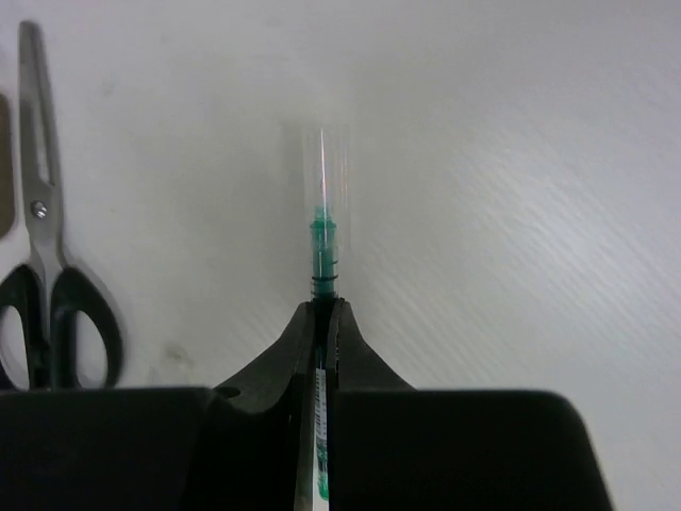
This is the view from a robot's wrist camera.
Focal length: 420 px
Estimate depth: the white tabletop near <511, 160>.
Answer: 14.4 cm
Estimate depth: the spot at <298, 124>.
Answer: 14.9 cm
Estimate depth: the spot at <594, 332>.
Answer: 15.1 cm
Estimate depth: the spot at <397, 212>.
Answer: 15.1 cm
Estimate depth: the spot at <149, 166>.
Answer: 15.8 cm
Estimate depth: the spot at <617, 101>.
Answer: 13.7 cm
